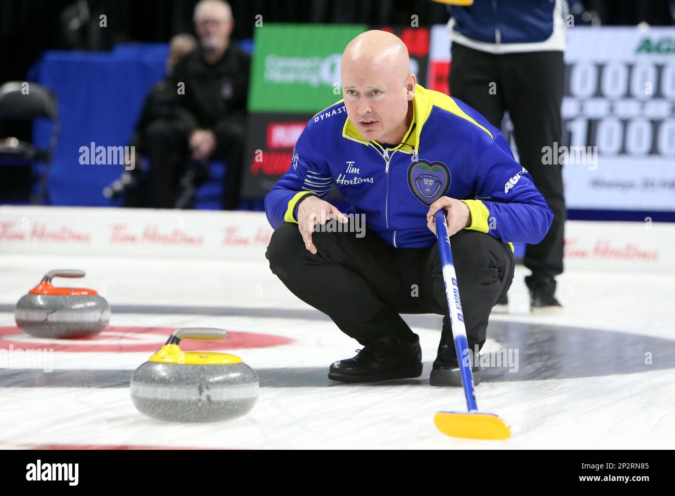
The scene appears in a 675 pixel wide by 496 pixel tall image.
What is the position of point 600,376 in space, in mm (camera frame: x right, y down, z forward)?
(736, 361, 5410)

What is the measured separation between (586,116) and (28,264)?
13.6ft

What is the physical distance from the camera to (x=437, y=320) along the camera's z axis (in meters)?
8.09

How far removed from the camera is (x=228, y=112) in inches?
580

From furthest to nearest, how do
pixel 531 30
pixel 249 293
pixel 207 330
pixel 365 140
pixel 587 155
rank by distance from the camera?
pixel 587 155 → pixel 249 293 → pixel 531 30 → pixel 365 140 → pixel 207 330

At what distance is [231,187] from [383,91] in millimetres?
9940

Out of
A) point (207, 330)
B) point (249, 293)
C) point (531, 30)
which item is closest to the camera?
point (207, 330)

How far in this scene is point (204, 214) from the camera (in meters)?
13.4

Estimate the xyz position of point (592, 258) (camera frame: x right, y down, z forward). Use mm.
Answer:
(1710, 68, 12977)

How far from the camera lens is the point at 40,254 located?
1348 centimetres

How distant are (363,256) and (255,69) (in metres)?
9.70

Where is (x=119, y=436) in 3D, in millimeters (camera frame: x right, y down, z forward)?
(-421, 364, 3725)

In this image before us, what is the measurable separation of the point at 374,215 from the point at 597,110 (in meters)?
8.51

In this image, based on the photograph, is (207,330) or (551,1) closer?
(207,330)

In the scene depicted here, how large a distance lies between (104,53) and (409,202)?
11794 millimetres

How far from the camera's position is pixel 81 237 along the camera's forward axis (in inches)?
531

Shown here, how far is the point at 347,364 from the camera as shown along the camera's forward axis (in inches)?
203

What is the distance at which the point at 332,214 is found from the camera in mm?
4820

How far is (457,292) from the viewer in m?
4.50

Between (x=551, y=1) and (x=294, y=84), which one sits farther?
(x=294, y=84)

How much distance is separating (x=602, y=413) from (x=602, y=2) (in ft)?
39.7

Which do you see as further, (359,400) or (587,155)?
(587,155)

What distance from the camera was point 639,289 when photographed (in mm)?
10844
